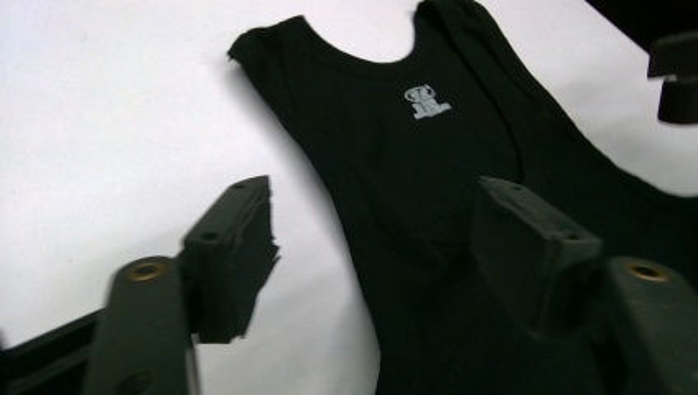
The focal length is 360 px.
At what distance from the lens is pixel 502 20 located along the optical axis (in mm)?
324

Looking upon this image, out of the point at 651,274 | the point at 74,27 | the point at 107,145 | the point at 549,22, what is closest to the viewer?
the point at 651,274

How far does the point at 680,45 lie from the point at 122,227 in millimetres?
313

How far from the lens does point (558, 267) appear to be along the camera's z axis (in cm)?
7.2

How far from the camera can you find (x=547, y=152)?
0.800ft

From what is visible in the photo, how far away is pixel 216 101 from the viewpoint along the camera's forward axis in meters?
0.197

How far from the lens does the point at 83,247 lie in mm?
144

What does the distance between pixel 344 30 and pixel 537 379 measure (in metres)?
0.242

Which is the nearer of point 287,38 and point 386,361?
point 386,361

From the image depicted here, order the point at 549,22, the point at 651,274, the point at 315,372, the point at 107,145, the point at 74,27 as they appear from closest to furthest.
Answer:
the point at 651,274
the point at 315,372
the point at 107,145
the point at 74,27
the point at 549,22

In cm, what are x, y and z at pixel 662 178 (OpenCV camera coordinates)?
(23.7, -1.4, 26.8)

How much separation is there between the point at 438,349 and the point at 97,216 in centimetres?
15.7

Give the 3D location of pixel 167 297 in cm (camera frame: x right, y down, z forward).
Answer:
(-3.1, 1.7, 6.1)

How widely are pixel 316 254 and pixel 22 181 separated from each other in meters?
0.129

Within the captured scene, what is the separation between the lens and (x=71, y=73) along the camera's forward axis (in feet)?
0.599

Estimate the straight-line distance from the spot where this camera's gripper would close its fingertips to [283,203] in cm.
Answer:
7.8

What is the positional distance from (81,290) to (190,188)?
0.191 ft

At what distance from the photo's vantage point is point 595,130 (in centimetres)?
27.6

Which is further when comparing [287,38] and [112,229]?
[287,38]

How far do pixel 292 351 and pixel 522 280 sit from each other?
0.328 feet

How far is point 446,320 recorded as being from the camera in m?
0.164

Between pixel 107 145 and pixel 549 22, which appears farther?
pixel 549 22

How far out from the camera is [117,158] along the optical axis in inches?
6.54

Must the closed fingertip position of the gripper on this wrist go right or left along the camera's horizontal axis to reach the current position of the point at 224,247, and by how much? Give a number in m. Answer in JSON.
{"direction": "left", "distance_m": 0.034}

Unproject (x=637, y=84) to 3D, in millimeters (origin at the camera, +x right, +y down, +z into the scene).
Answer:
(271, -105, 331)

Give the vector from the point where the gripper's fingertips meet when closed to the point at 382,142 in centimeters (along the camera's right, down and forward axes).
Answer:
(1.0, -3.4, 10.0)

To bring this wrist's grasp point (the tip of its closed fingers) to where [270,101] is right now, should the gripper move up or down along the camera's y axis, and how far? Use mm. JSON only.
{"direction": "up", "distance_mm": 55}
